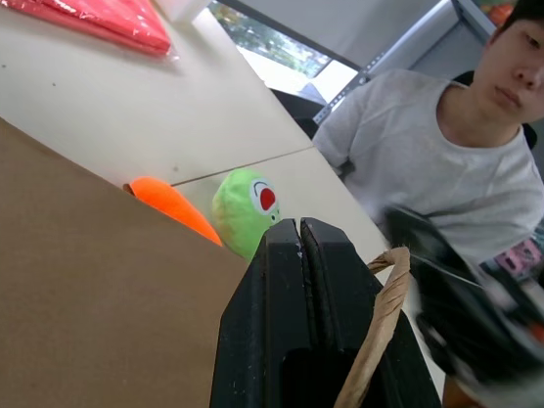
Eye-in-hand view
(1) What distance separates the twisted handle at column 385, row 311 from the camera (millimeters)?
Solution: about 61 millimeters
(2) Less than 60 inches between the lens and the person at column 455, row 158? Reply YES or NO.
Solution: YES
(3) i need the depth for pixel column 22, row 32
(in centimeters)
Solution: about 32.8 centimeters
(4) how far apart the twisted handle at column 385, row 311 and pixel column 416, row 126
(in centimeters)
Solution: about 76.3 centimeters
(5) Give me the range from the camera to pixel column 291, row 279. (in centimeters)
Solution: about 6.8 centimeters
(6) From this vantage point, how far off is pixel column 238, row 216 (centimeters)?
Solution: about 34.3 centimeters
